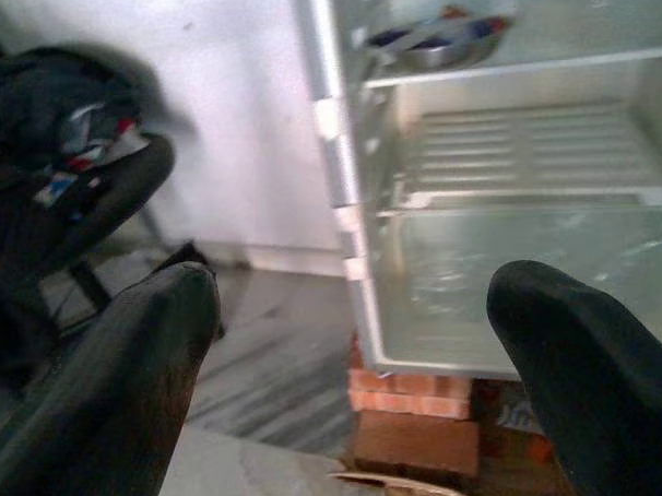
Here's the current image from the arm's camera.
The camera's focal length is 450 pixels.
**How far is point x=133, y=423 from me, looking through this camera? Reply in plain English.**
Point x=133, y=423 sits about 63 millimeters away.

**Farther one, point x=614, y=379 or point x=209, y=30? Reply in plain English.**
Point x=209, y=30 is further away.

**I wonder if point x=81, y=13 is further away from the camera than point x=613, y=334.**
yes

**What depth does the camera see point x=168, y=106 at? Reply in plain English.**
That's 1015 millimeters.

